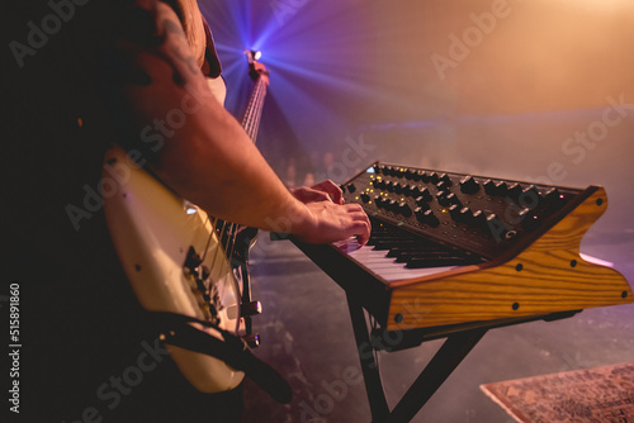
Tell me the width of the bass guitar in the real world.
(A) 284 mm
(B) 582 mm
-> (A)
